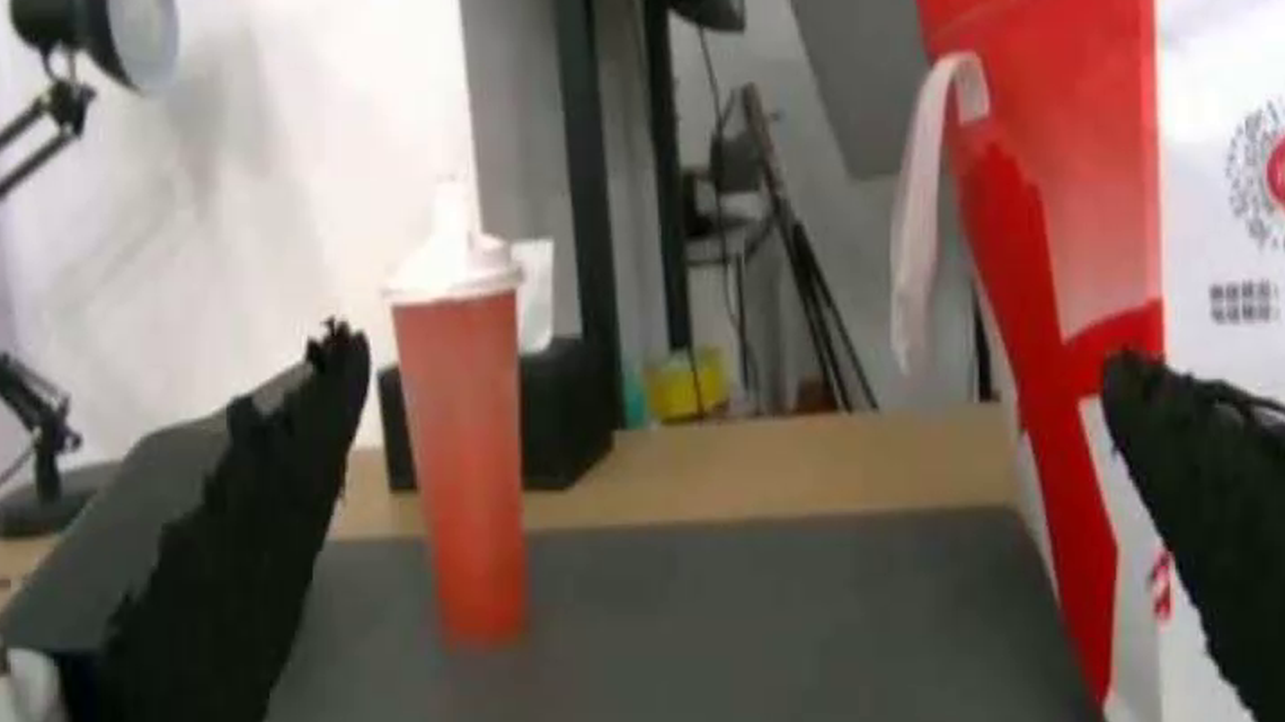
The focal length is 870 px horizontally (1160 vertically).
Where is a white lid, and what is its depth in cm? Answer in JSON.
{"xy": [462, 263], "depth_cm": 52.9}
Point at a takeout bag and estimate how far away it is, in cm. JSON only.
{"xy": [1224, 83], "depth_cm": 32.2}
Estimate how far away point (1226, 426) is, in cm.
9.8
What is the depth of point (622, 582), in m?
0.621
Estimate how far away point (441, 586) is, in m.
0.565
